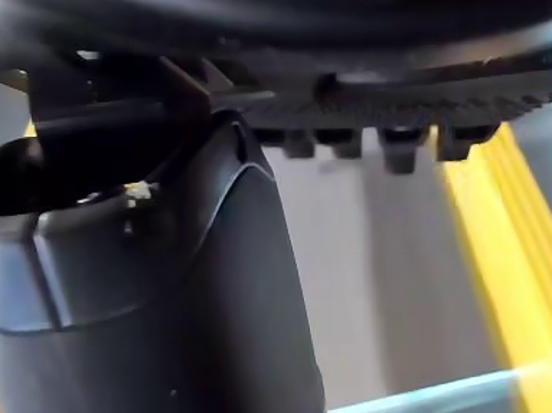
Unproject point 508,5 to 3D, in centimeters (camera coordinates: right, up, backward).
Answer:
(3.0, 2.6, -5.3)

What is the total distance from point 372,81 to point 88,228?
1.78 inches

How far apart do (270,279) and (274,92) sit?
0.032 m

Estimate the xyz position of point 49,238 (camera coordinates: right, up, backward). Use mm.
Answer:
(-24, -3, -51)

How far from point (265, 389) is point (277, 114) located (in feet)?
0.153

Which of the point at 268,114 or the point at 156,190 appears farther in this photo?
the point at 268,114

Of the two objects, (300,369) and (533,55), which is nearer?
(533,55)

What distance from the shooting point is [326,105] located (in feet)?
0.244

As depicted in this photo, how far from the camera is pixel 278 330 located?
77 millimetres

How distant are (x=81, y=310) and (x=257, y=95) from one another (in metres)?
0.042

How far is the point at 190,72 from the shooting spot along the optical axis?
2.80 inches

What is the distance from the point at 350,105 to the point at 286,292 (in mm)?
36

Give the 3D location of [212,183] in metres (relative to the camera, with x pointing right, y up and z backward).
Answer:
(-0.009, 0.003, -0.062)

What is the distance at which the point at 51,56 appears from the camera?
72mm

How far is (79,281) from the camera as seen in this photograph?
2.04 inches

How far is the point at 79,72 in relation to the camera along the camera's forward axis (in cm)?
7.3

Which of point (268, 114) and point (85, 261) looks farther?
point (268, 114)

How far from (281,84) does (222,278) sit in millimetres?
31

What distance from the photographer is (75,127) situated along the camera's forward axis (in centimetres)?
7.2

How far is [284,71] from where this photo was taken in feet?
0.213

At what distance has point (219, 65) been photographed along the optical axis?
0.066 m
